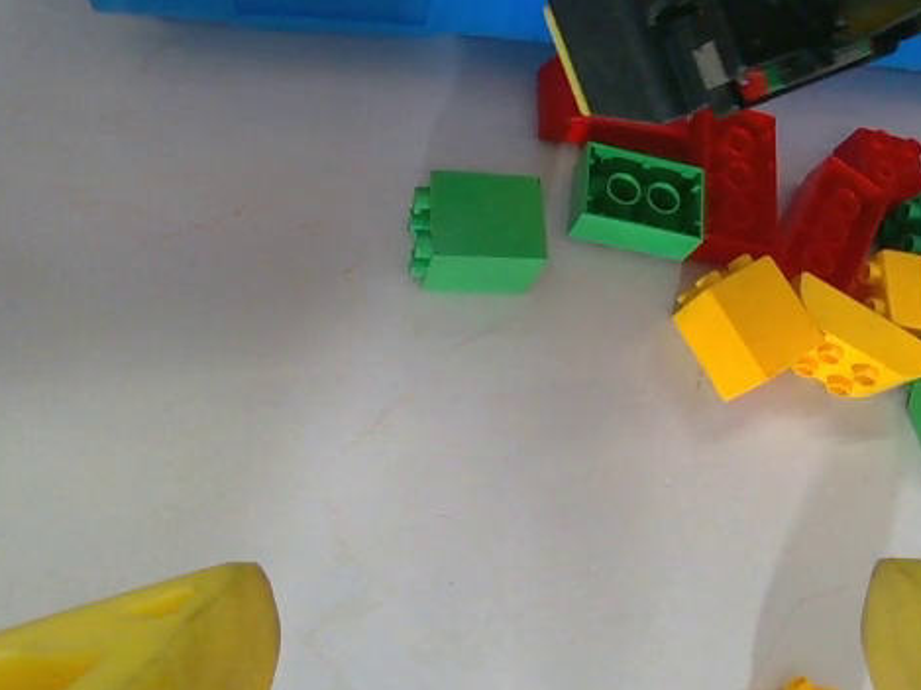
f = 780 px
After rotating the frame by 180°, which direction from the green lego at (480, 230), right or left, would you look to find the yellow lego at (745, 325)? left
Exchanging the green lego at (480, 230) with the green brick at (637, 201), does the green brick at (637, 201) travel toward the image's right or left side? left
